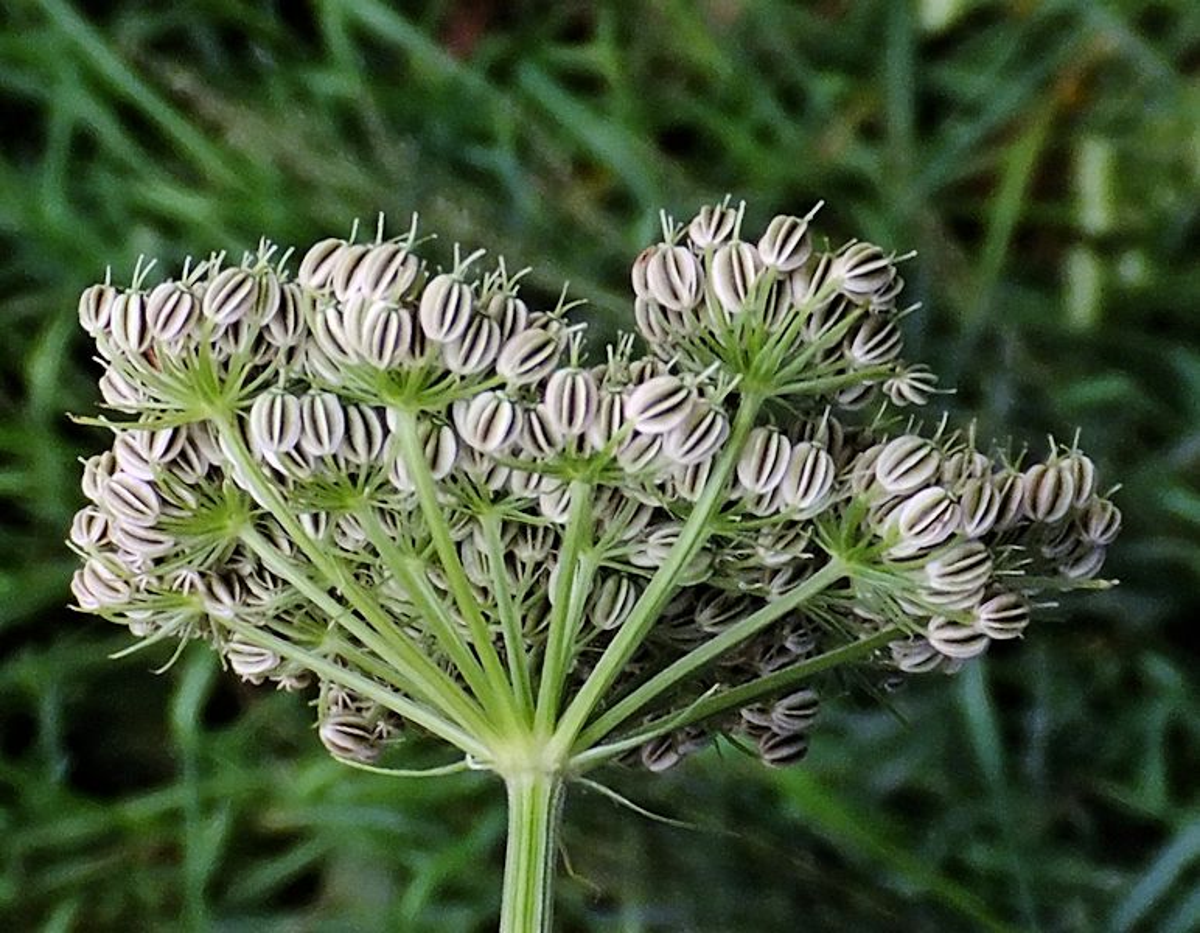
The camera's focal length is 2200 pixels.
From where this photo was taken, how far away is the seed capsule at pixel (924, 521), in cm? 11.8 centimetres
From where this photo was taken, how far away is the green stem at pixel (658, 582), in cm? 11.8 centimetres
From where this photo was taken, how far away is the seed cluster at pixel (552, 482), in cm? 11.8 centimetres
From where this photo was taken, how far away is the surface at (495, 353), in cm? 11.7 centimetres
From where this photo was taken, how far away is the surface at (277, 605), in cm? 12.3 centimetres
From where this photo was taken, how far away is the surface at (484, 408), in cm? 11.7 centimetres
